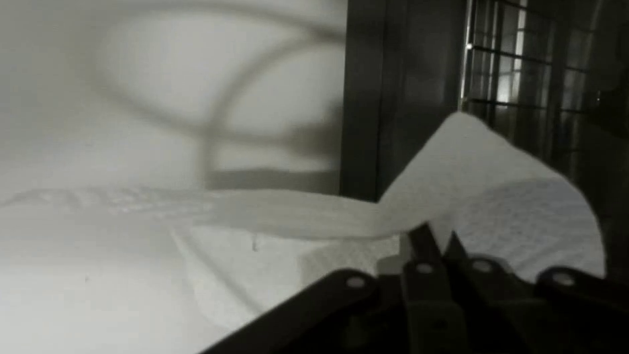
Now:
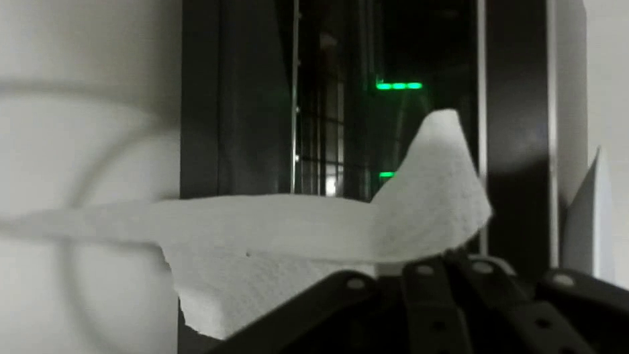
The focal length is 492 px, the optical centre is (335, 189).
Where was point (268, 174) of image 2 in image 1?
[434, 67]
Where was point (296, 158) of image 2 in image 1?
[468, 48]
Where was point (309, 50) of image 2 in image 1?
out of view
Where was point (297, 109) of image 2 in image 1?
out of view
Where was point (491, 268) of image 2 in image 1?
on the gripper
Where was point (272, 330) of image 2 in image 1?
on the gripper
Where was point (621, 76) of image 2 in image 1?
out of view
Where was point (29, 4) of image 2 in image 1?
out of view
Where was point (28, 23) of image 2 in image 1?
out of view
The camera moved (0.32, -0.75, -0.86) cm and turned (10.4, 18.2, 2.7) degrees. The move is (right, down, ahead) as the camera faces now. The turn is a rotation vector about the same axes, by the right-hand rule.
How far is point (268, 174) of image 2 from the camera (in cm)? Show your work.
Same point in image 1: (434, 67)
Lens distortion: small
Corrected for the turn = (434, 67) rotated by (-10.4, -18.2, -2.7) degrees = (272, 159)
Shift in y = 159 - 174 = -15 px
Pixels from centre = 159 - 189 = -30 px
Depth = (focal length × move down - pixels from centre × move ahead) / shift = (492 × (-0.75) - (-30) × (-0.86)) / (-15) = (-369 - 25.8) / (-15) = -394.8 / (-15) = 26.3 cm
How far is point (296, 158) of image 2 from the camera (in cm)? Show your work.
Same point in image 1: (468, 48)
Lens distortion: small
Corrected for the turn = (468, 48) rotated by (-10.4, -18.2, -2.7) degrees = (302, 142)
Shift in y = 142 - 158 = -16 px
Pixels from centre = 142 - 189 = -47 px
Depth = (focal length × move down - pixels from centre × move ahead) / shift = (492 × (-0.75) - (-47) × (-0.86)) / (-16) = (-369 - 40.42) / (-16) = -409.42 / (-16) = 25.6 cm
